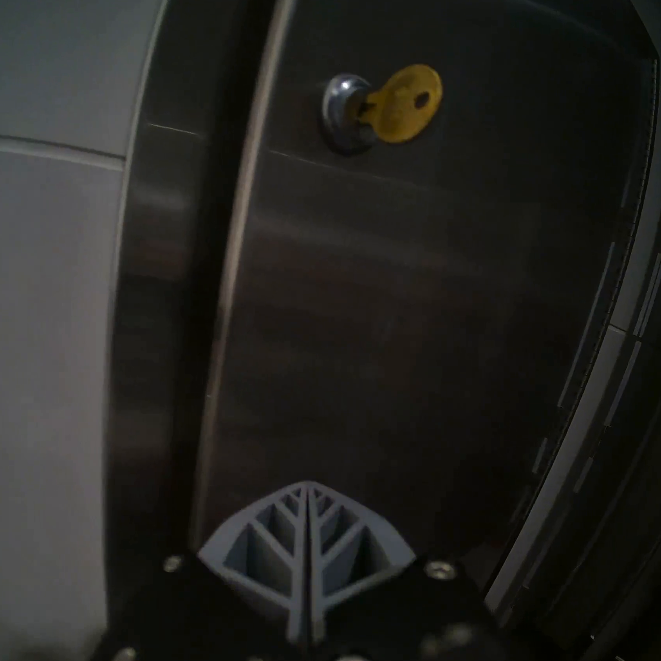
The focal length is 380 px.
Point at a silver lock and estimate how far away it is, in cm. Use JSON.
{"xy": [343, 114], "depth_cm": 12.1}
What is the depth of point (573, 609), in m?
1.029
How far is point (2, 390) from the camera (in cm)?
10.5
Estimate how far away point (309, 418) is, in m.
0.172
